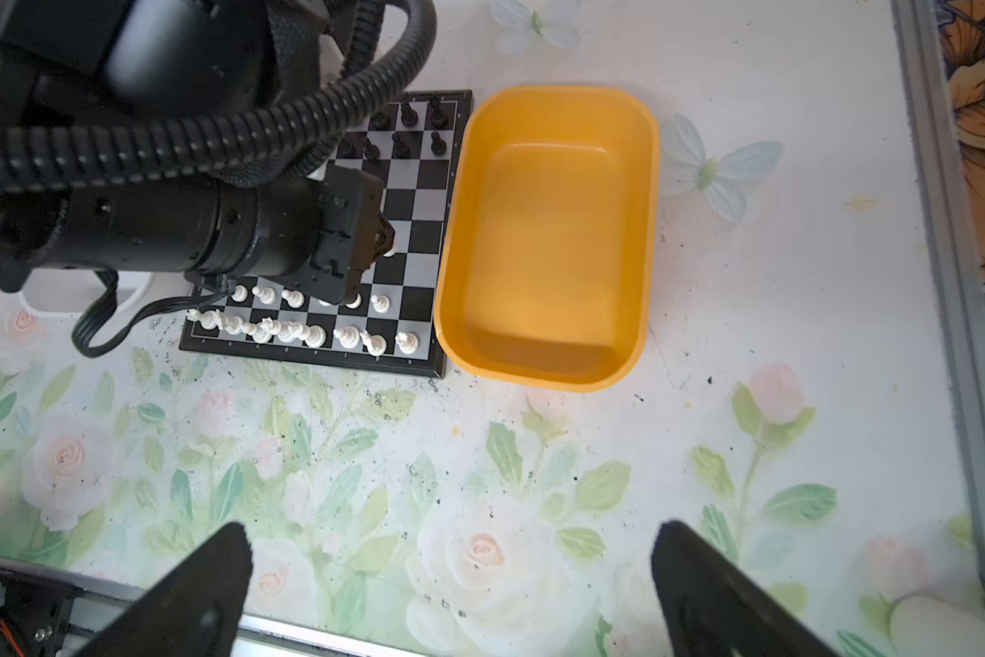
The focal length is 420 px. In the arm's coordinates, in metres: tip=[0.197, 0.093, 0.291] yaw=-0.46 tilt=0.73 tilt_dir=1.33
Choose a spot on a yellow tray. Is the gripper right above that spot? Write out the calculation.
Yellow tray: at (547, 251)
Spot straight below the gripper: (509, 448)
Error right in the image: about 0.044 m
Error up in the image: about 0.169 m
Image right, in the arm's axes = (cos(yaw), sin(yaw)) = (cos(-0.46), sin(-0.46)) = (0.896, -0.444)
Image up, in the arm's axes = (-sin(yaw), cos(yaw)) = (0.444, 0.896)
Move = error right * image right + error up * image up = 0.044 * (0.896, -0.444) + 0.169 * (0.444, 0.896) = (0.114, 0.132) m
Target = tip + move = (0.197, 0.093) + (0.114, 0.132) = (0.311, 0.225) m
Length of the move = sqrt(0.114^2 + 0.132^2) = 0.174 m
Lined up (within 0.02 m)? 0.174 >= 0.02, so no
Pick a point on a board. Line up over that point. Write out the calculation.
Board: at (420, 179)
Spot straight below the gripper: (509, 448)
Error right in the image: about -0.081 m
Error up in the image: about 0.247 m
Image right, in the arm's axes = (cos(yaw), sin(yaw)) = (cos(-0.46), sin(-0.46)) = (0.896, -0.444)
Image up, in the arm's axes = (-sin(yaw), cos(yaw)) = (0.444, 0.896)
Move = error right * image right + error up * image up = -0.081 * (0.896, -0.444) + 0.247 * (0.444, 0.896) = (0.037, 0.257) m
Target = tip + move = (0.197, 0.093) + (0.037, 0.257) = (0.234, 0.350) m
Length of the move = sqrt(0.037^2 + 0.257^2) = 0.260 m
Lined up before moving (within 0.02 m)? 0.260 >= 0.02, so no
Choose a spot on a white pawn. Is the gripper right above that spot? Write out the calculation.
White pawn: at (346, 334)
Spot straight below the gripper: (509, 448)
Error right in the image: about -0.146 m
Error up in the image: about 0.096 m
Image right, in the arm's axes = (cos(yaw), sin(yaw)) = (cos(-0.46), sin(-0.46)) = (0.896, -0.444)
Image up, in the arm's axes = (-sin(yaw), cos(yaw)) = (0.444, 0.896)
Move = error right * image right + error up * image up = -0.146 * (0.896, -0.444) + 0.096 * (0.444, 0.896) = (-0.088, 0.151) m
Target = tip + move = (0.197, 0.093) + (-0.088, 0.151) = (0.109, 0.244) m
Length of the move = sqrt((-0.088)^2 + 0.151^2) = 0.175 m
Lined up (within 0.02 m)? 0.175 >= 0.02, so no
